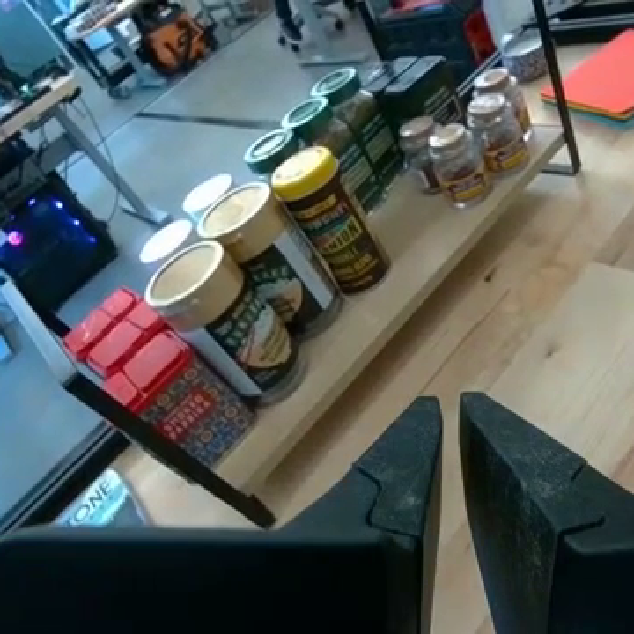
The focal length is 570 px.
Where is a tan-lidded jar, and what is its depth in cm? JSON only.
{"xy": [203, 296], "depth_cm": 34.7}
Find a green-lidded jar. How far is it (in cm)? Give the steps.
Location: (312, 122)
Endpoints: (297, 106), (383, 194)
Size in the image = sqrt((383 - 297)**2 + (194 - 106)**2) = 123 px
Real size ~ 10.8 cm
Depth = focal length * real size / size in the image = 570 * 10.8 / 123 = 50.0 cm
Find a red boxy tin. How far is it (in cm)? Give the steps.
Location: (168, 388)
Endpoints: (134, 355), (228, 449)
Size in the image = sqrt((228 - 134)**2 + (449 - 355)**2) = 133 px
Real size ~ 8.8 cm
Depth = focal length * real size / size in the image = 570 * 8.8 / 133 = 37.7 cm
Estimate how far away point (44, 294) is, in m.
2.881
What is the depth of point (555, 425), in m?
0.357
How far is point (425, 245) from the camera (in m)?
0.466
